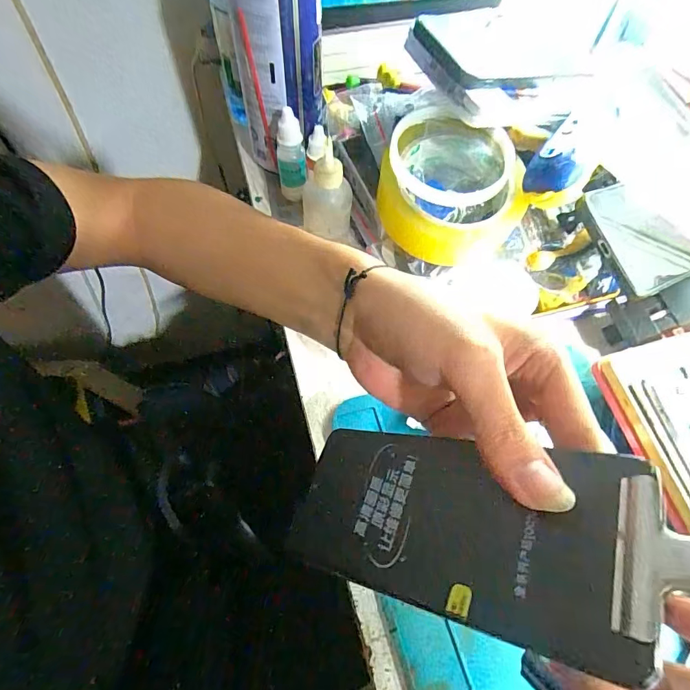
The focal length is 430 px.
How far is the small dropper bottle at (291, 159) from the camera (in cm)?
34.4
